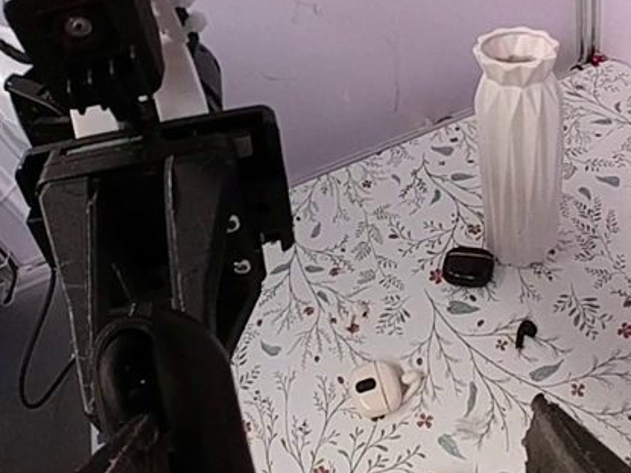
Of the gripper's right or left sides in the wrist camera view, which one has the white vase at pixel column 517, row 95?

right

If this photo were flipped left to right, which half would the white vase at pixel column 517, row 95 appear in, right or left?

left

